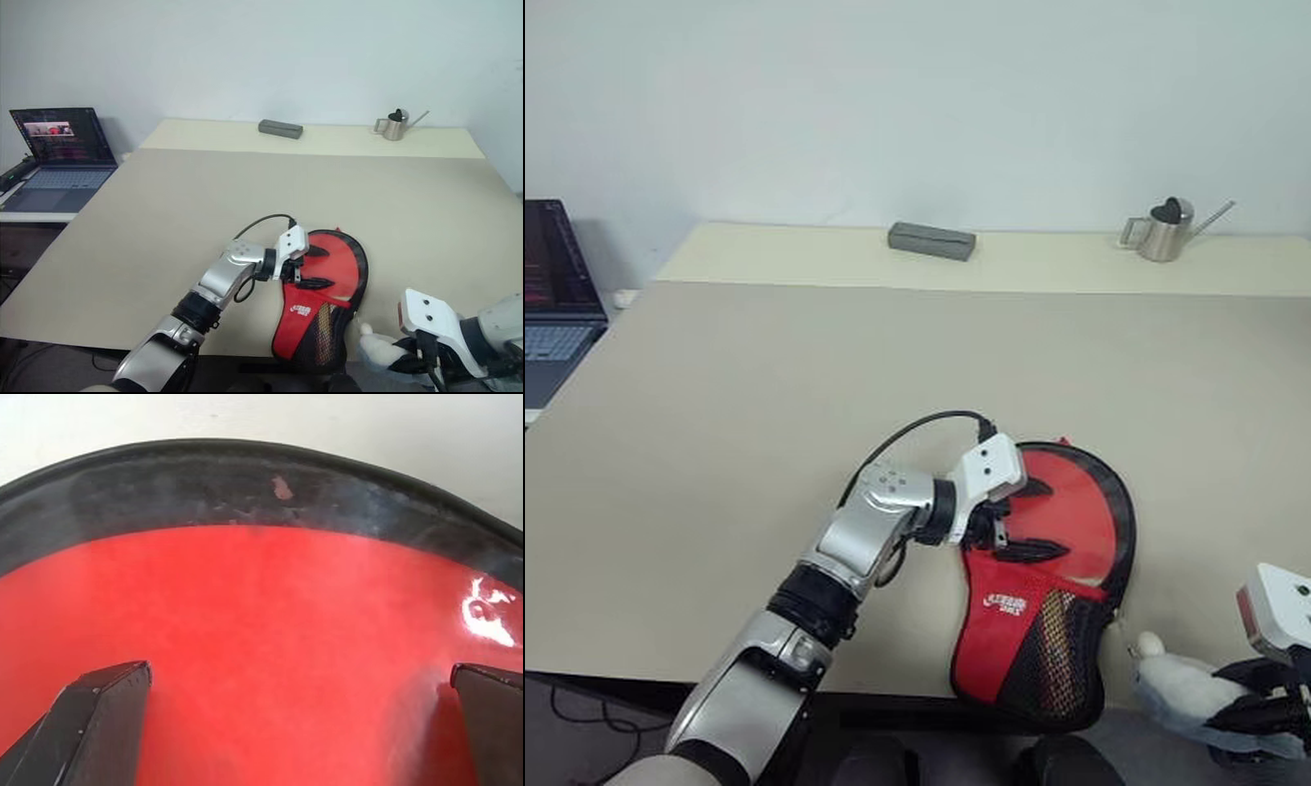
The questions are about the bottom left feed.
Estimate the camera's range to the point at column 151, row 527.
Estimated at 13.7 centimetres.

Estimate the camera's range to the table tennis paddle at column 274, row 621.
Estimated at 11.9 centimetres.

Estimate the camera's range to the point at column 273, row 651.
Estimated at 11.4 centimetres.

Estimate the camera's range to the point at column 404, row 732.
Estimated at 10.2 centimetres.

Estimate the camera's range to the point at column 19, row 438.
Estimated at 19.8 centimetres.

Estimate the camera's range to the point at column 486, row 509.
Estimated at 16.7 centimetres.

